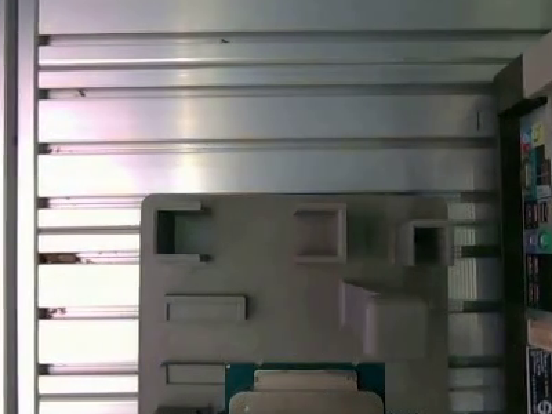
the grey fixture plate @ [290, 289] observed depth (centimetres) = 38
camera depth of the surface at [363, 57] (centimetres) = 40
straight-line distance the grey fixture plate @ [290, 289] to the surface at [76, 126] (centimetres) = 19
